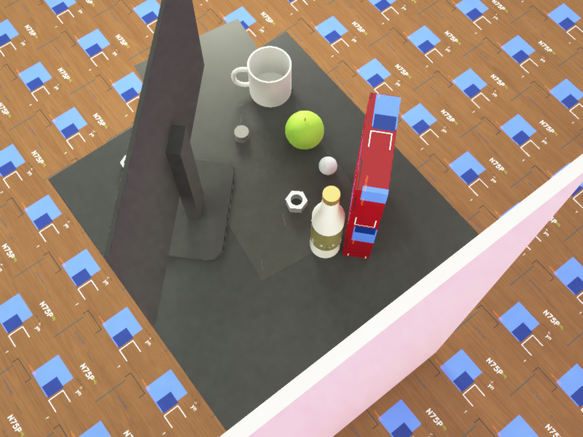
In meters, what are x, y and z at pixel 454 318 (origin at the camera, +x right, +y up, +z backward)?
(0.353, -0.217, -1.505)

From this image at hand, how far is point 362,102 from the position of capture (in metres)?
2.44

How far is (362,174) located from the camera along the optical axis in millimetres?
1112

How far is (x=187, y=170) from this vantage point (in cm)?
121.5

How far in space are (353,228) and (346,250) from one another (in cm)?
11.5

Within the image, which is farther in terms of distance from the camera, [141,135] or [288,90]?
[288,90]

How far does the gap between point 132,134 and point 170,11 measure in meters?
0.25

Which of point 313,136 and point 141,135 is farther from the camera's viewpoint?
point 313,136

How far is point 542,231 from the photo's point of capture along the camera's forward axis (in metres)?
2.25

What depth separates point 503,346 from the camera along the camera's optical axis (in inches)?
82.61

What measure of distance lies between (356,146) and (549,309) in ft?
3.41

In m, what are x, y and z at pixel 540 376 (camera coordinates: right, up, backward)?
(0.739, -0.471, -2.062)

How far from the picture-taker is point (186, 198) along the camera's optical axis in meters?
1.30

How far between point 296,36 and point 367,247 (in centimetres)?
144.7

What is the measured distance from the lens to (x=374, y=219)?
119.3 centimetres

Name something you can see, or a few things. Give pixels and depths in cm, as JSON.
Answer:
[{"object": "box", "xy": [372, 174], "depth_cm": 111.2}, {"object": "bottle", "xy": [327, 224], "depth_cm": 122.9}]

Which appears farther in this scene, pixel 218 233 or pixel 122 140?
pixel 122 140

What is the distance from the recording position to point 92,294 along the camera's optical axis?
2160 millimetres
